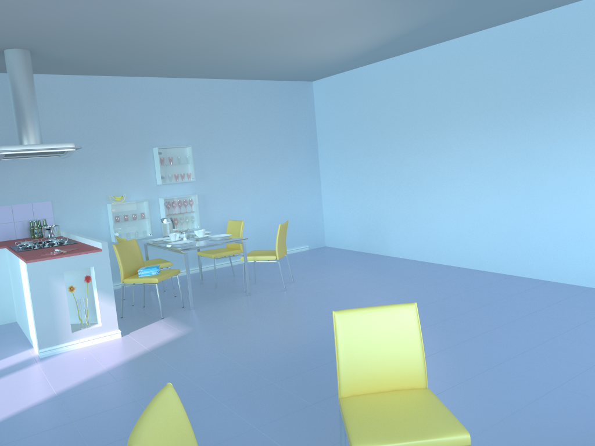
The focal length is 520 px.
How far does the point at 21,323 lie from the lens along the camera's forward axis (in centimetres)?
473

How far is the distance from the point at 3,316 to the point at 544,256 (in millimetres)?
5215

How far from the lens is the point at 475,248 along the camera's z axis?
5.55m

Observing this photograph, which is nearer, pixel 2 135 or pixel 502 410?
pixel 502 410

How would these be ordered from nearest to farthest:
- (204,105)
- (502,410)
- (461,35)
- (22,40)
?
(502,410) < (22,40) < (461,35) < (204,105)

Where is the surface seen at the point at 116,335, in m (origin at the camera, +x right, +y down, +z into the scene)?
(-1.49, 0.92, 4.23)

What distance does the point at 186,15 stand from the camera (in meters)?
3.96

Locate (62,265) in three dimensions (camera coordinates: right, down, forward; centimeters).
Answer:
(-182, 33, 398)

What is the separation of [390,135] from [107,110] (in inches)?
134

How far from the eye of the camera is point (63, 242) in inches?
188

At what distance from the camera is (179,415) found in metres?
1.45

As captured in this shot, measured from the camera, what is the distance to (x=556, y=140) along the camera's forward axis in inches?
184

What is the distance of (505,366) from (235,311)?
2.47 meters

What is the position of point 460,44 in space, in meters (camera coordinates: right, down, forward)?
(1.75, -1.92, 5.53)

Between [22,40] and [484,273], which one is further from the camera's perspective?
[484,273]

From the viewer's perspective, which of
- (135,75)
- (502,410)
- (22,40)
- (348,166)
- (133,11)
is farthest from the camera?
(348,166)

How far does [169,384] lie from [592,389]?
2297 mm

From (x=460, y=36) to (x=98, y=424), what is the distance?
4.98 meters

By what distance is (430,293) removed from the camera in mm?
4788

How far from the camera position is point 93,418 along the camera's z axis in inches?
112

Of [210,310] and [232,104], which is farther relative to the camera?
[232,104]

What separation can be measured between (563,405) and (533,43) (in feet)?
11.8

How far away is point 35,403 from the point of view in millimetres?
3103
